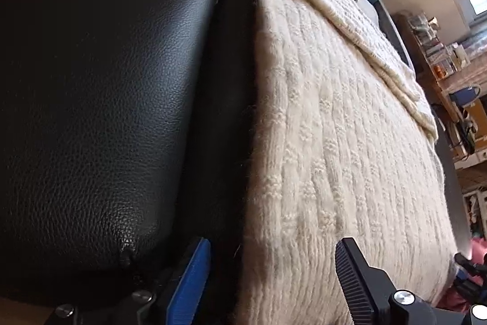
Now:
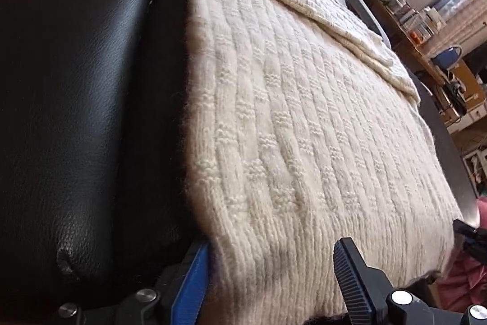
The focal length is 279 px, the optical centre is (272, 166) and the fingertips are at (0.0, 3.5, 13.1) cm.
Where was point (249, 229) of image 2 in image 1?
[293, 245]
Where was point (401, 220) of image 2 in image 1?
[410, 252]
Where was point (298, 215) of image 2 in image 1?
[336, 237]
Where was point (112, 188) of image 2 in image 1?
[175, 187]
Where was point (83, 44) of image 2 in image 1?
[154, 34]
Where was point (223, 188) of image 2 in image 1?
[282, 205]
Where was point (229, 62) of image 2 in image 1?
[299, 85]
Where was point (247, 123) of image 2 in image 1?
[306, 145]
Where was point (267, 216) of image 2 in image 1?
[312, 235]
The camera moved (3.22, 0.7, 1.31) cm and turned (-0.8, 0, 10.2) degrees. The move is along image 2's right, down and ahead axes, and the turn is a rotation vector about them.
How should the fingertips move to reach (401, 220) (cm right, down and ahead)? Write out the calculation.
Same point in image 1: (410, 252)
Lens distortion: too large to triangulate
Depth ≈ 22.1 cm
Right of the camera ≈ 11.2 cm
Down from the camera ≈ 4.7 cm
From the fingertips = (right, down, depth) − fingertips = (11.2, 4.7, 22.1) − (0.0, 3.5, 13.1) = (11.2, 1.2, 9.0) cm
Would the fingertips close on that exact spot? no
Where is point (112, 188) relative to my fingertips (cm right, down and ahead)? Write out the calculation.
Same point in image 1: (175, 187)
Lens distortion: too large to triangulate
Depth ≈ 11.9 cm
Right of the camera ≈ -7.8 cm
Down from the camera ≈ 1.0 cm
From the fingertips = (right, down, depth) − fingertips = (-7.8, 1.0, 11.9) − (0.0, 3.5, 13.1) = (-7.8, -2.5, -1.2) cm
Would the fingertips close on that exact spot? no
